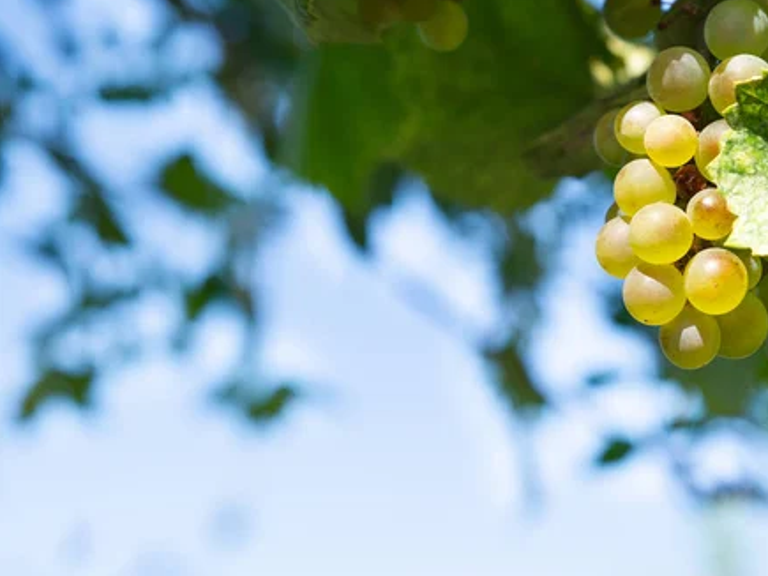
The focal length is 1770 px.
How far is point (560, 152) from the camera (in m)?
0.634
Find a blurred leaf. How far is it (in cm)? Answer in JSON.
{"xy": [193, 188], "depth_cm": 155.5}
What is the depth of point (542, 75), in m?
0.771
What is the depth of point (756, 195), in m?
0.432
